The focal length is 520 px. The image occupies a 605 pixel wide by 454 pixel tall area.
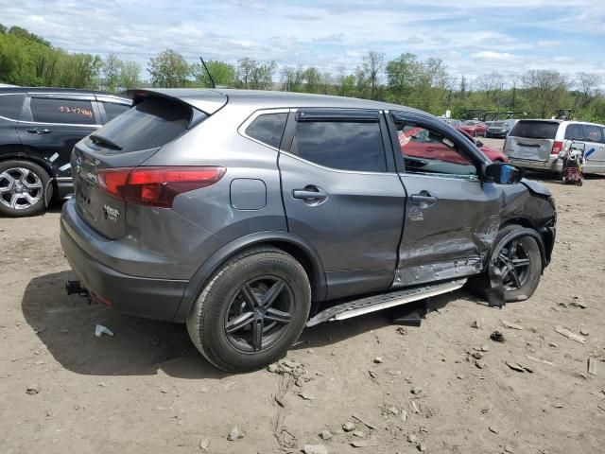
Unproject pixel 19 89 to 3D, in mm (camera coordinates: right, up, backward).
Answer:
(-3889, 1889, -7207)

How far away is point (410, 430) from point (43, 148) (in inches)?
241

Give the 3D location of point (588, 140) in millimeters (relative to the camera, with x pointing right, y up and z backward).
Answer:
(8362, 2529, -15344)

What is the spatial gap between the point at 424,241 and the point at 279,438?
1.94 metres

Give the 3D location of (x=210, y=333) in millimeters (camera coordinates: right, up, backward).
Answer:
(-553, -639, -3150)

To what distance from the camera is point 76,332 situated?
3.79 metres

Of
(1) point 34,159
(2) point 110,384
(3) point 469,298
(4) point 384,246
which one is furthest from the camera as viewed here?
(1) point 34,159

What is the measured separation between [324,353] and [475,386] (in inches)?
41.0

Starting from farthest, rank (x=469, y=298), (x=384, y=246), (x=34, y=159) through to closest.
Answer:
(x=34, y=159) → (x=469, y=298) → (x=384, y=246)

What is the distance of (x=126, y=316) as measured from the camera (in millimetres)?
4086

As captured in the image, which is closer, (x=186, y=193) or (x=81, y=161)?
(x=186, y=193)

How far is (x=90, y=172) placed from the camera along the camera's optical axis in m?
3.39

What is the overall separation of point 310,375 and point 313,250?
0.84 meters

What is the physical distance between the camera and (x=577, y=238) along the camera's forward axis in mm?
7844

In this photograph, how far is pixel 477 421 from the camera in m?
3.12

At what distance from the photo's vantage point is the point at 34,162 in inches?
277

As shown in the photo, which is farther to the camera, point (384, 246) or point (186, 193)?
point (384, 246)

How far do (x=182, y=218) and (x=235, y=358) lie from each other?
0.97 metres

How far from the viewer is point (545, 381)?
362 cm

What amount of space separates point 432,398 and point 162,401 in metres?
1.67

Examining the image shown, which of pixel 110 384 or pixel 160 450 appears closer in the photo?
pixel 160 450

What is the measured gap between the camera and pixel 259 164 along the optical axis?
10.5 ft

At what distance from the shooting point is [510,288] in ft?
16.5
